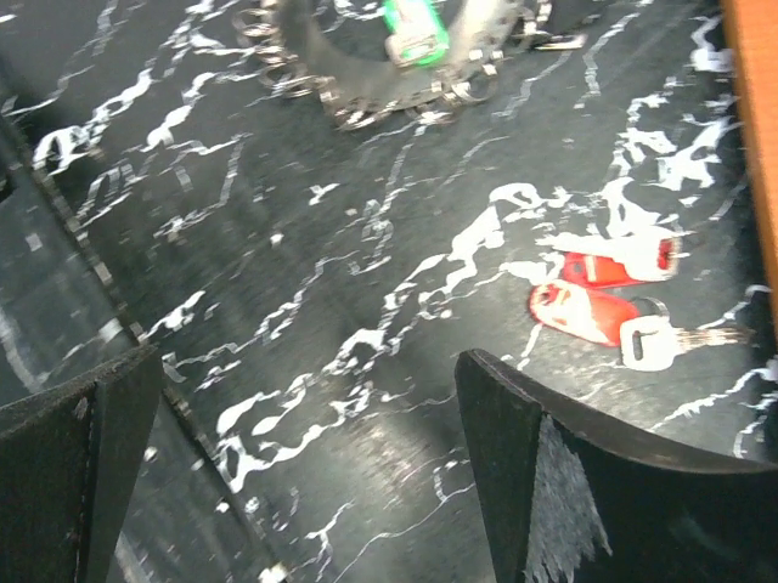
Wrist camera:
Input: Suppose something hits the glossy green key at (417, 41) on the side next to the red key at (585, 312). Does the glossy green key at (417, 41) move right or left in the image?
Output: Left
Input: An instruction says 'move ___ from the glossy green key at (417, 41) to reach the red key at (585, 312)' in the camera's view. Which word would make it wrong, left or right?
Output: Left
